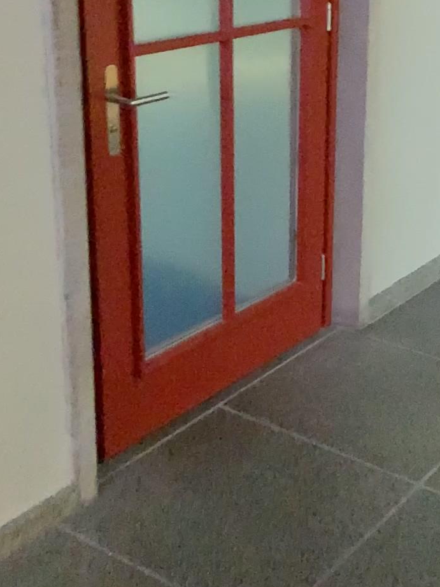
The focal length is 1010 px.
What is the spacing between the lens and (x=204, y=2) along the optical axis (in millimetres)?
3090

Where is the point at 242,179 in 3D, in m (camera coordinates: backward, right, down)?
(-3.54, 0.08, -0.40)

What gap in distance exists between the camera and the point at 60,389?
2.55 metres

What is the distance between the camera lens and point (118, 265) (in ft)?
8.70

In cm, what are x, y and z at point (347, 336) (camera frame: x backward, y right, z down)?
(-351, 44, 15)

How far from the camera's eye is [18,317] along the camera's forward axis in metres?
2.37

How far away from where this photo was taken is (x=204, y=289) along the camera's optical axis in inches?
117

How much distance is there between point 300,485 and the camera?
271 cm

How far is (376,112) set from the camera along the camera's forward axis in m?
3.40

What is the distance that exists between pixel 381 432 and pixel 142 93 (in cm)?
118

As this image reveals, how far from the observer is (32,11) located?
2.17m

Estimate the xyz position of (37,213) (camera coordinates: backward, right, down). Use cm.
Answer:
(-233, -41, -18)

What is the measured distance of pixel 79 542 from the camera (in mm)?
2505
